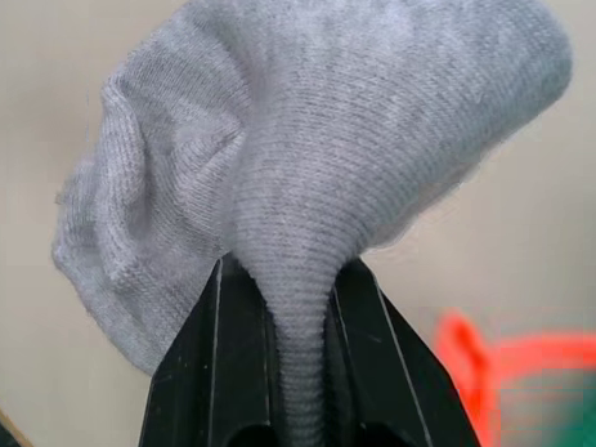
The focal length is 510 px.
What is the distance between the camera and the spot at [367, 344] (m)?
0.06 metres.
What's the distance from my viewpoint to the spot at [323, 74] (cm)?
8 centimetres.
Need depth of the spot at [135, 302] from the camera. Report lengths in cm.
11 centimetres.
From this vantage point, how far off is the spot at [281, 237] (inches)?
3 inches.
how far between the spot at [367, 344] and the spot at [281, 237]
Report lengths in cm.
2 centimetres.
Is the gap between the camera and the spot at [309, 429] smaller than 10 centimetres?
Yep.
